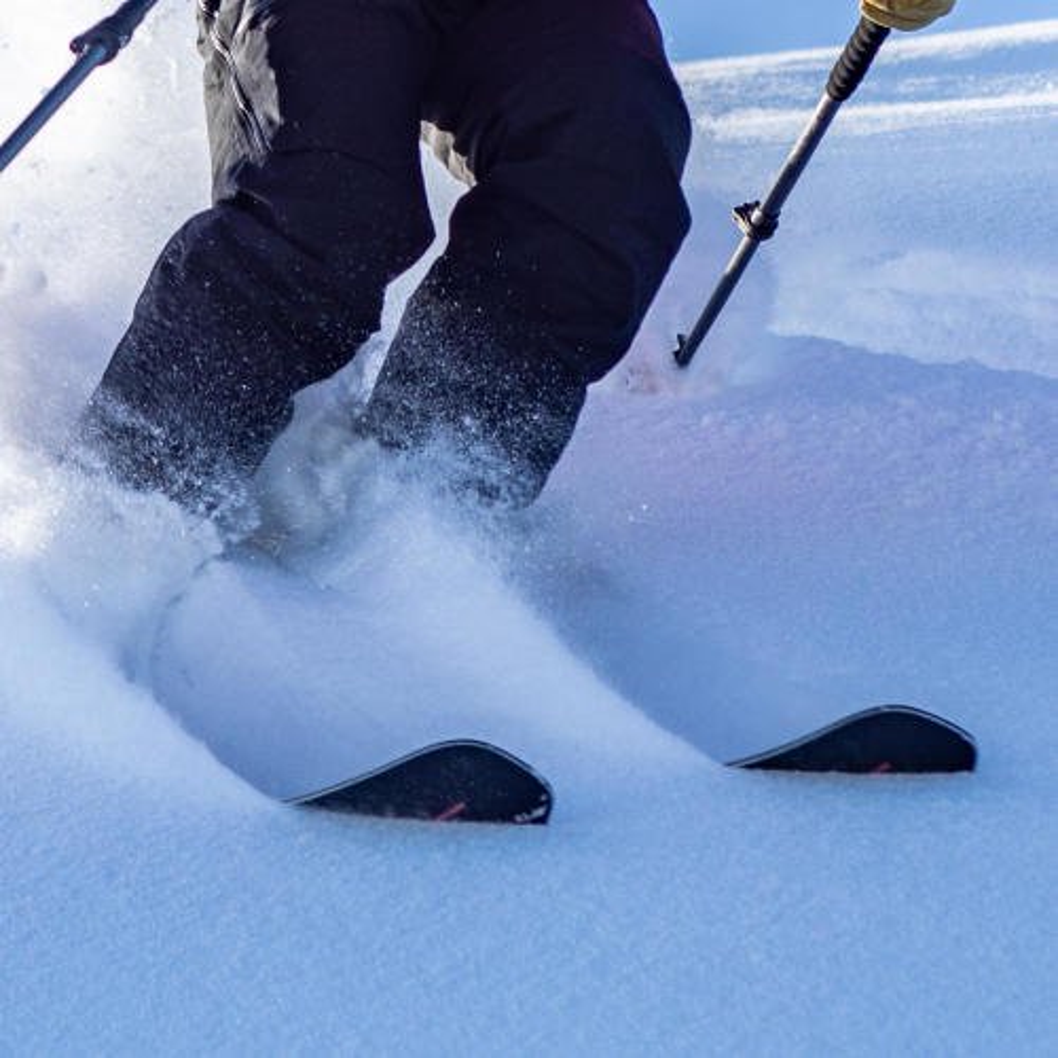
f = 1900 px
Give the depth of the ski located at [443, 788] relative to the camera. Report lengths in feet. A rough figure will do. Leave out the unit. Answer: 6
